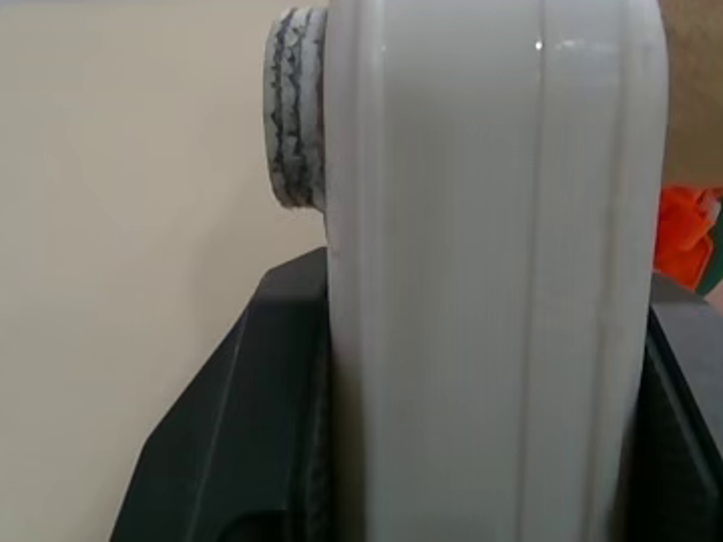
Tell me the distance from the viewpoint to the spot at x=571, y=344.
a. 0.25 meters
b. 0.13 meters
c. 0.06 meters
d. 0.50 meters
Answer:
c. 0.06 meters
How far away does the spot at x=547, y=496 sit from the point where this was shot?
a. 0.07 meters
b. 0.03 meters
Answer:
a. 0.07 meters
Estimate the distance between the camera and the spot at x=591, y=536.
a. 0.14 meters
b. 0.07 meters
c. 0.03 meters
Answer:
b. 0.07 meters
Distance between the spot at x=555, y=81 and the spot at x=380, y=219 please
a. 0.03 meters
b. 0.02 meters
Answer:
b. 0.02 meters
Any idea how far the spot at x=547, y=496 is from the spot at x=310, y=15?
a. 0.07 meters
b. 0.10 meters
c. 0.05 meters
Answer:
c. 0.05 meters
Estimate depth: the spot at x=555, y=81.
a. 0.06 meters
b. 0.09 meters
c. 0.04 meters
Answer:
a. 0.06 meters
For this image, determine the depth of the spot at x=380, y=219.
a. 0.14 meters
b. 0.09 meters
c. 0.06 meters
Answer:
c. 0.06 meters
